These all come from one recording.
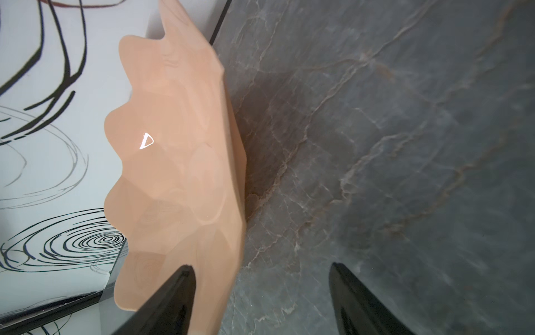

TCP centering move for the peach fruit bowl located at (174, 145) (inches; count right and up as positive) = -3.9, 0.4
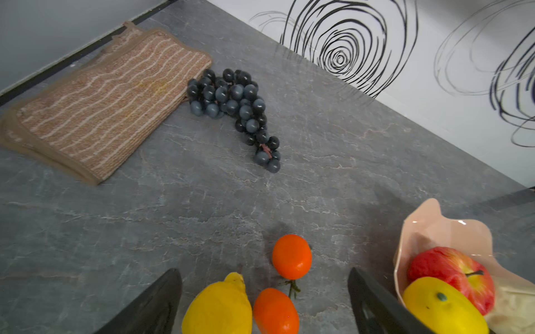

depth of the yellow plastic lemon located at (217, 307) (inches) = 5.7
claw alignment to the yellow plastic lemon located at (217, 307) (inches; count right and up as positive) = -1.4, -2.6
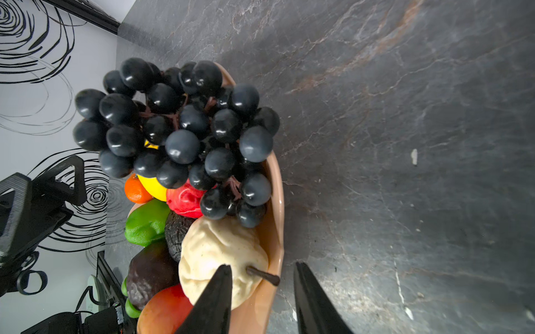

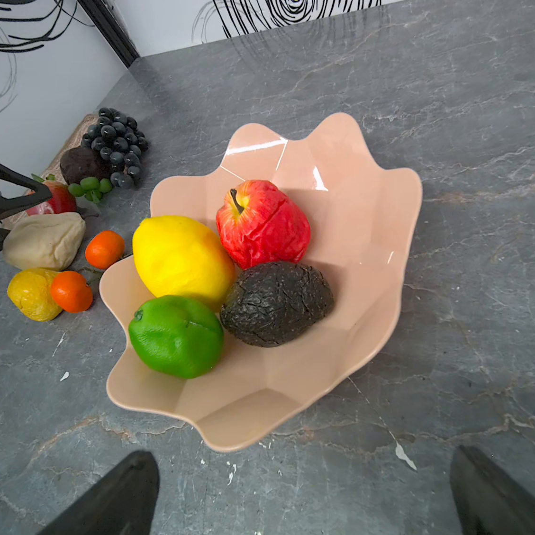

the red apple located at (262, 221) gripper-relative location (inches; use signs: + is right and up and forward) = -1.1, 0.8, 6.4
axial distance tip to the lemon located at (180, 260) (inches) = 6.0
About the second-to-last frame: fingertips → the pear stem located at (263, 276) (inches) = 0.7
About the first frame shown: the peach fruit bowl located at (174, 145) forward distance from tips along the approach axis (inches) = 5.7
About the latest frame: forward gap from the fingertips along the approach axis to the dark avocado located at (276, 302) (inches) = 4.7
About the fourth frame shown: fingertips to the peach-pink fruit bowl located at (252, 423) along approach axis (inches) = 2.5
